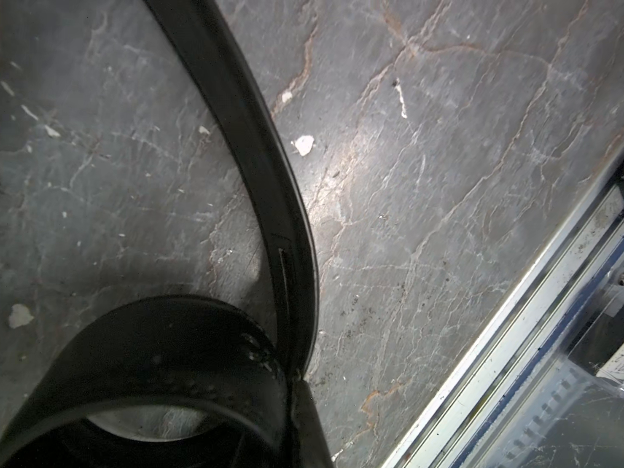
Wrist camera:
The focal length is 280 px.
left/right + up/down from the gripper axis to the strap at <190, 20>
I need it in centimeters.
left: 2.7 / up: 10.6

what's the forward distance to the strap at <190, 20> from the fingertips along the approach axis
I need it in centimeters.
3.9

